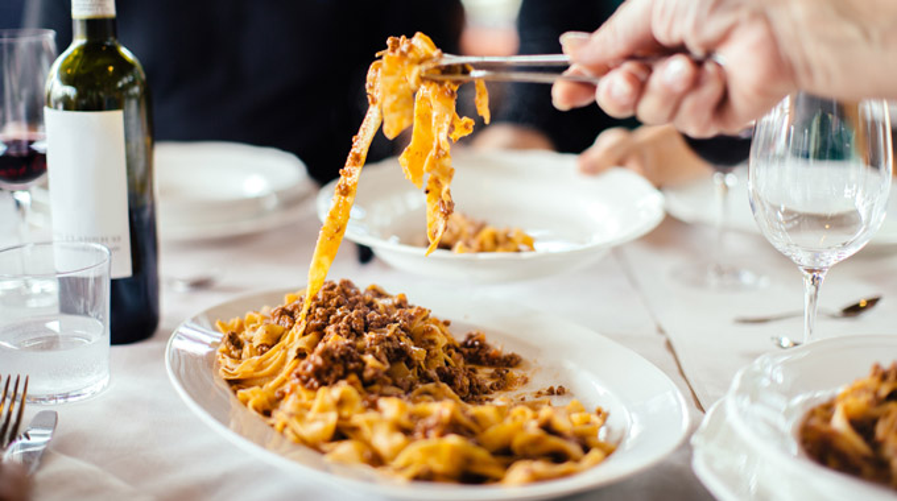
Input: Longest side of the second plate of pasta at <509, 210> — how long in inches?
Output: 11.8 inches.
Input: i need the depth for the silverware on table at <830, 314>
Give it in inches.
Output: 35.5 inches.
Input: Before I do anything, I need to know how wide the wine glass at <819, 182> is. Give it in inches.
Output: 3.4 inches.
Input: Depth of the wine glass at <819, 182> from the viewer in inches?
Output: 29.3 inches.
